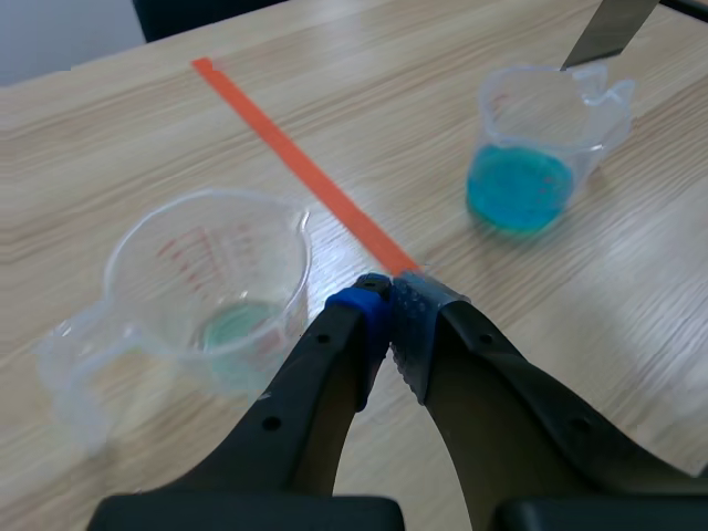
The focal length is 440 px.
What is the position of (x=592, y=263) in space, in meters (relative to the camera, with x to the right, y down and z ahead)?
(0.168, -0.008, 0.309)

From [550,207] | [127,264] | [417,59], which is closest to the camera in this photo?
[127,264]

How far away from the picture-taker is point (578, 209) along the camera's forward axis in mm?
339

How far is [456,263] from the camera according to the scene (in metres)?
0.31

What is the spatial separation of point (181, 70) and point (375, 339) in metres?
0.45

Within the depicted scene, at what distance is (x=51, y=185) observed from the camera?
34.6cm

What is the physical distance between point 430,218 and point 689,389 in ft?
0.64

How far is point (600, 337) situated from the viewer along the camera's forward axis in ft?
0.90

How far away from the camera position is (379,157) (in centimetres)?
37.0

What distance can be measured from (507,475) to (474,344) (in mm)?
23

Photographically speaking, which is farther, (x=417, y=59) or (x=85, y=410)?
(x=417, y=59)

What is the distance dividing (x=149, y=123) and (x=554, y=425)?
0.43m

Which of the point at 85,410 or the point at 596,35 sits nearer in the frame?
the point at 596,35

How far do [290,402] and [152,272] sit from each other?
0.18 meters

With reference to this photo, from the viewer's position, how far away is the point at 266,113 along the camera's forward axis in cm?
40.3

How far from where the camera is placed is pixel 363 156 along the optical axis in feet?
1.22

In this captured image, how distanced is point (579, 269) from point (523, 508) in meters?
0.30

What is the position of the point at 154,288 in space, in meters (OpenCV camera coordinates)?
(-0.106, 0.007, 0.225)

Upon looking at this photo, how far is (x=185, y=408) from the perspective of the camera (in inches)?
9.69

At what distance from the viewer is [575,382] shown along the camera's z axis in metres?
0.26

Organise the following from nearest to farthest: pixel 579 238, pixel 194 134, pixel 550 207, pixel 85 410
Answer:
pixel 85 410 < pixel 550 207 < pixel 579 238 < pixel 194 134

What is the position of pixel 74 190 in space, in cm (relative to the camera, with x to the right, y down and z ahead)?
(-22.5, -6.7, 34.3)
